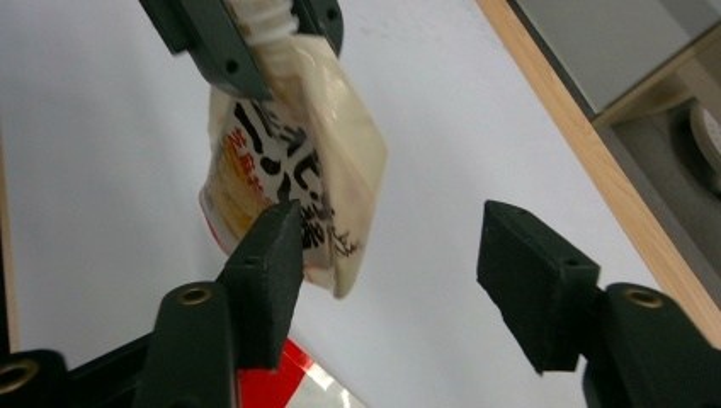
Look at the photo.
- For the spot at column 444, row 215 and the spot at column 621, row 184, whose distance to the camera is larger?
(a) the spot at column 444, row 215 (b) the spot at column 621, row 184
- b
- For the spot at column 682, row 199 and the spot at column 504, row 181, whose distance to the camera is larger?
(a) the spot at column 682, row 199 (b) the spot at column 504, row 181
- a
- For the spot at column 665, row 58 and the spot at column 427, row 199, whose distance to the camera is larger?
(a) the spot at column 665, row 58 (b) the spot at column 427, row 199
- a
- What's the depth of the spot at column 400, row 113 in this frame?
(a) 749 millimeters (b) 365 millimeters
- b
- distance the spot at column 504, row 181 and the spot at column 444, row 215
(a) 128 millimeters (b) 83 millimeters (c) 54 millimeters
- b
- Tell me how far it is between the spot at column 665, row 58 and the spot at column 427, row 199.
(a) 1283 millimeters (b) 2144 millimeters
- a
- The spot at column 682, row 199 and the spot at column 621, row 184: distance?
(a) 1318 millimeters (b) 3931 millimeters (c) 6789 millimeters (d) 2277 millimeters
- a
